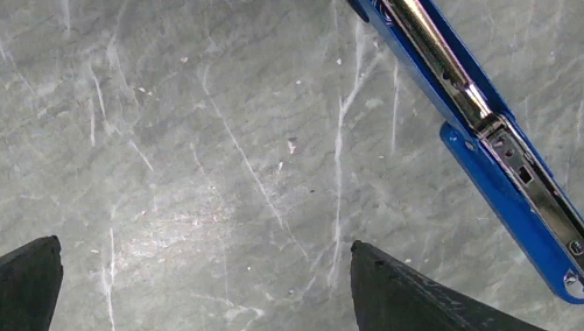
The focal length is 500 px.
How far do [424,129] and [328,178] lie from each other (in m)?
0.058

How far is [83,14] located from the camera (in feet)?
0.780

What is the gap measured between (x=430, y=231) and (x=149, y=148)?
0.169 m

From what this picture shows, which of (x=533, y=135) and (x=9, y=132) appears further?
(x=533, y=135)

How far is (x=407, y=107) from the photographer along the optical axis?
11.04 inches

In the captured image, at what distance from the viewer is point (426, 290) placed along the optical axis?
106 mm

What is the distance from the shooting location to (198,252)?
285mm

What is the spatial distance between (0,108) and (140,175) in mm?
79

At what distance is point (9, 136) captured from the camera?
248 millimetres

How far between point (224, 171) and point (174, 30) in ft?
0.255

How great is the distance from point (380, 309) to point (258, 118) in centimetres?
16.0

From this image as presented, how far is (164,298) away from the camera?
0.290 metres

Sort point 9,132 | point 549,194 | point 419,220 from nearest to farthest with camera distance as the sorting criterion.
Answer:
point 9,132, point 549,194, point 419,220

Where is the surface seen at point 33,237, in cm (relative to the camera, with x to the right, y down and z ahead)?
(-14.6, 4.0, 26.5)

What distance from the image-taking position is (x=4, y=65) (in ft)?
0.779

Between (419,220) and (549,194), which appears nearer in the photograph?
(549,194)

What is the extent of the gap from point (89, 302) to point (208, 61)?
157 millimetres

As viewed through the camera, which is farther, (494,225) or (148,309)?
(494,225)

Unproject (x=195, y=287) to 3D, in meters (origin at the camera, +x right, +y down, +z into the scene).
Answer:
(-0.058, 0.072, 0.291)

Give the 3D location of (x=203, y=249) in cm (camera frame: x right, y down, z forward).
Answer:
(-5.1, 4.9, 28.5)

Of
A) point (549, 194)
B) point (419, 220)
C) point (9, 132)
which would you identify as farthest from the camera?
point (419, 220)

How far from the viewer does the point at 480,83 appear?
257 millimetres

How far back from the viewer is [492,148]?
267 mm
